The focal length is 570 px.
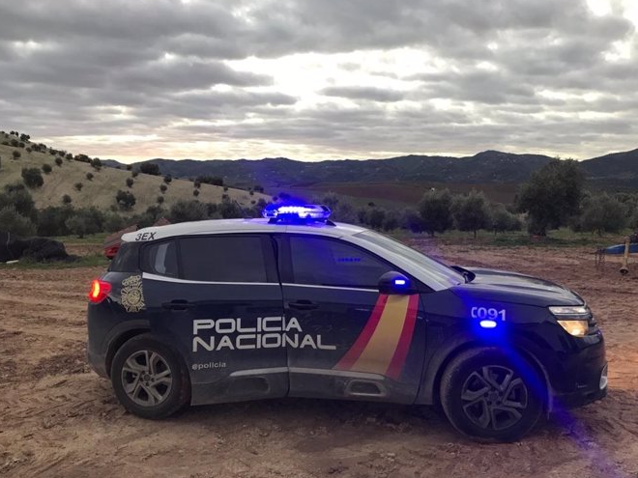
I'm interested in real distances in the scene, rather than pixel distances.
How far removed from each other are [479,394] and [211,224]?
279cm

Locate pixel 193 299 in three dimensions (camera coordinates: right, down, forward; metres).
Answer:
(-1.06, 0.51, 4.80)

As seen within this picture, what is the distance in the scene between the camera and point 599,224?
30186 millimetres

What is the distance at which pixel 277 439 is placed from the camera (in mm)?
4555

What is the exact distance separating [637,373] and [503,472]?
3094 millimetres

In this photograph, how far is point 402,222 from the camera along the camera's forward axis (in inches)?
1349

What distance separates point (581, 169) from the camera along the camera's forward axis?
25302 millimetres

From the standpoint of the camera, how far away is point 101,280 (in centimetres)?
507

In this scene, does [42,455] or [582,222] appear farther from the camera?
[582,222]

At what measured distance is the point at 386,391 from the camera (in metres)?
4.57

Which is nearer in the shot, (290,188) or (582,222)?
(582,222)

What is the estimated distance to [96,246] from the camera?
2167 centimetres

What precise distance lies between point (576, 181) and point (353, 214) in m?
13.1

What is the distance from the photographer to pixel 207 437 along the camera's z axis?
4.61 meters

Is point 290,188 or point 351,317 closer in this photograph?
point 351,317

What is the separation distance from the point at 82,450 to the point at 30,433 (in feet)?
2.17

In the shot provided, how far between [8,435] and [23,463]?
63 centimetres

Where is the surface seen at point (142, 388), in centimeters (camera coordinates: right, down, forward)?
(-154, 131, 496)

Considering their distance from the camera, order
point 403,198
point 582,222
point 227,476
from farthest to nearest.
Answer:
point 403,198
point 582,222
point 227,476

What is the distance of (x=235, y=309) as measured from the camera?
4.75 metres

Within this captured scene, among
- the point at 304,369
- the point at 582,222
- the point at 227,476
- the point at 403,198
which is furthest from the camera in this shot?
the point at 403,198

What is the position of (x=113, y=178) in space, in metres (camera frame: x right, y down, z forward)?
(-21.61, -6.40, 59.77)

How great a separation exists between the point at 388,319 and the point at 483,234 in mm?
29109
